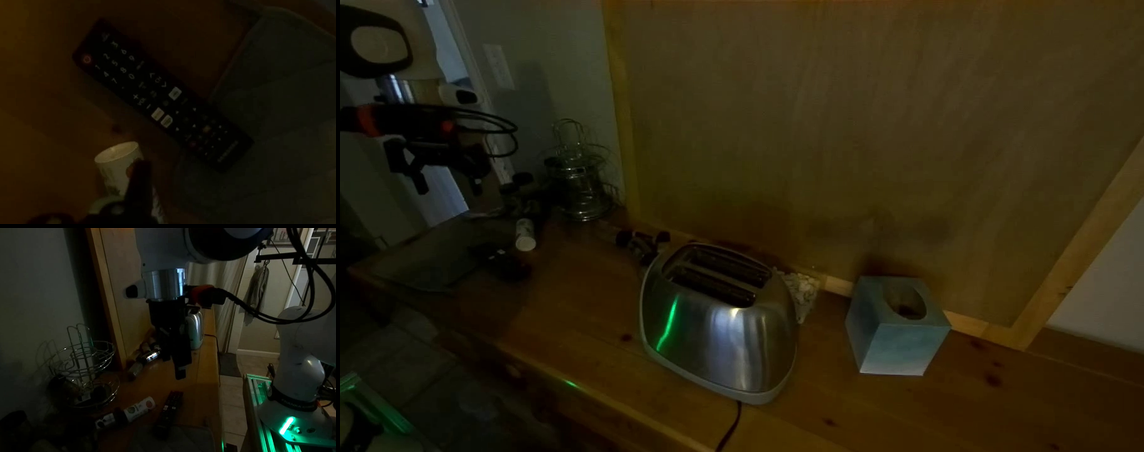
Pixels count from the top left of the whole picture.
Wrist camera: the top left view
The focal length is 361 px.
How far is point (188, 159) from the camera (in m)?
0.345
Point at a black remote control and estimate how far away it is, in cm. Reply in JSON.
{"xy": [162, 95], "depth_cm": 30.2}
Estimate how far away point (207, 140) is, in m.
0.324
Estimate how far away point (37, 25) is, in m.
0.304
